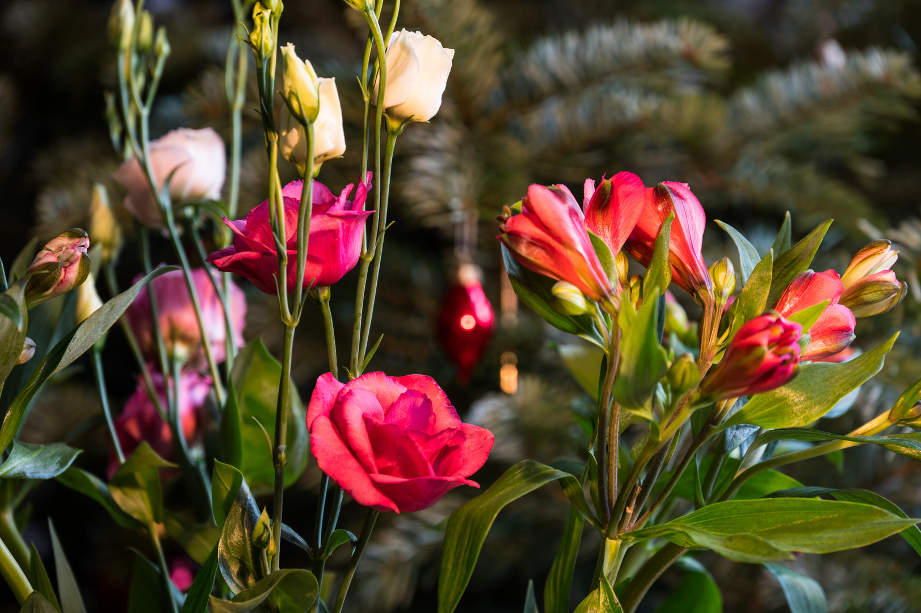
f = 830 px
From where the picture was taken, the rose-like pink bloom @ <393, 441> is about 31.6 cm away.
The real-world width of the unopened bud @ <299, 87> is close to 1.3 cm.
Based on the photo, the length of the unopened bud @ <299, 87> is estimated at 3.0 cm.
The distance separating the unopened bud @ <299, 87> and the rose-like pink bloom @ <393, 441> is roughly 13.5 cm.
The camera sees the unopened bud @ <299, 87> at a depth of 29.9 cm.
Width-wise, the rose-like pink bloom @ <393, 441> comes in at 7.0 cm.
